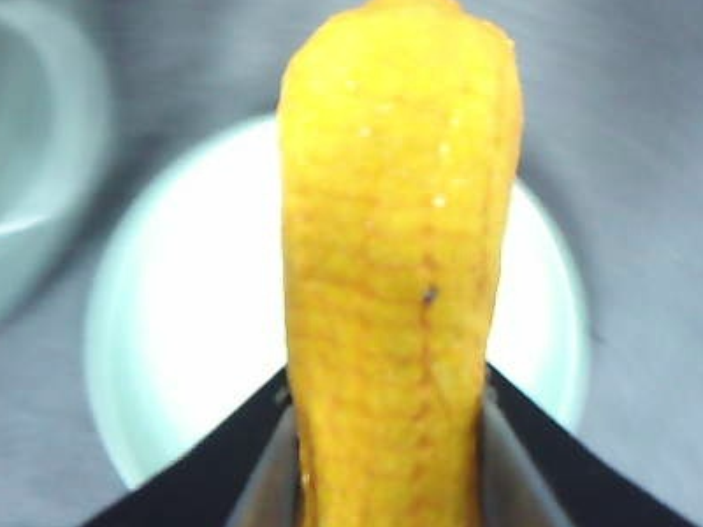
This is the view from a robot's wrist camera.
Between the corn at (399, 324) and the spot at pixel (392, 190), the distance is 0.7 inches.
The 3D distance between the spot at pixel (146, 78) and the plate at (174, 324) comes to 4.2 inches.
From the camera's viewpoint, the farther of the corn at (399, 324) and the plate at (174, 324) is the plate.
From the viewpoint of this photo, the spot at pixel (584, 199) is 13.5 inches away.
The spot at pixel (190, 97) and the spot at pixel (257, 476) sit about 10.8 inches from each other.
The estimated depth of the spot at pixel (257, 476) from the camera is 3.8 inches.
